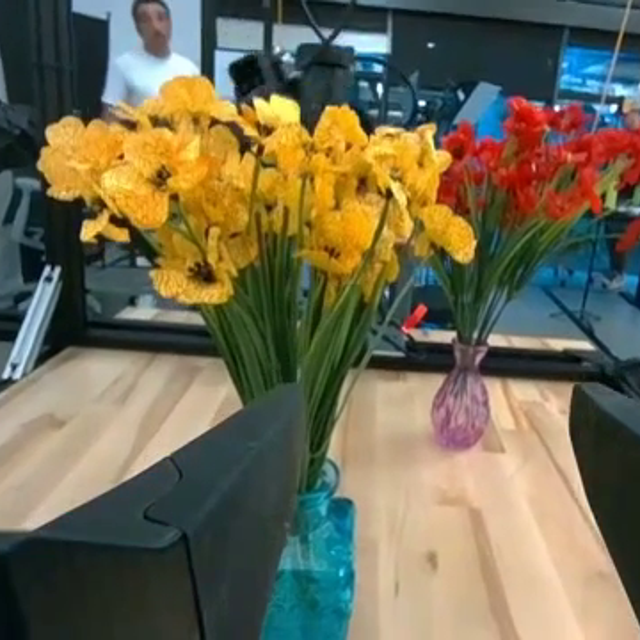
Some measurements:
**Question:** Is the blue vase inside 36 centimetres of the manipulator's finger tips? Answer yes or no.
**Answer:** yes

